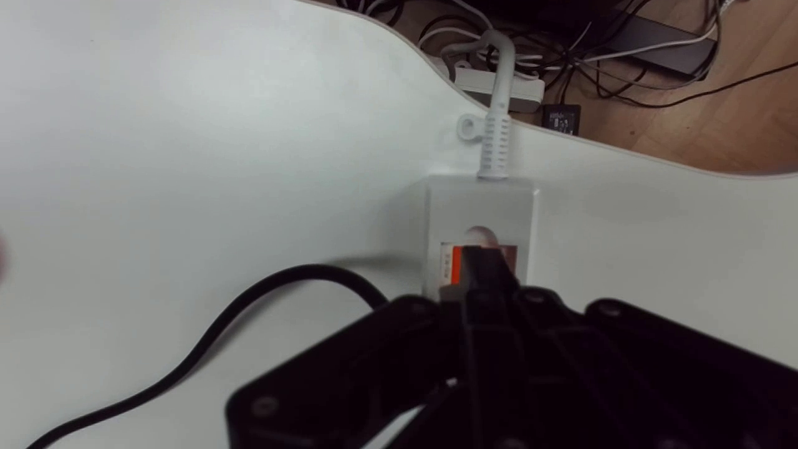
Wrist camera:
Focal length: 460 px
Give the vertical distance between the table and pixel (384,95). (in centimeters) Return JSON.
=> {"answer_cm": 0.0}
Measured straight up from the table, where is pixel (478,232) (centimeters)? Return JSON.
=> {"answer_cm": 4.0}
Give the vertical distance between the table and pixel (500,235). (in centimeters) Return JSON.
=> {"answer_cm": 4.1}
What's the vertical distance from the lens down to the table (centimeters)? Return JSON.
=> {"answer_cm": 23.7}
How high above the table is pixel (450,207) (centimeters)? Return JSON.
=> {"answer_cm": 3.9}
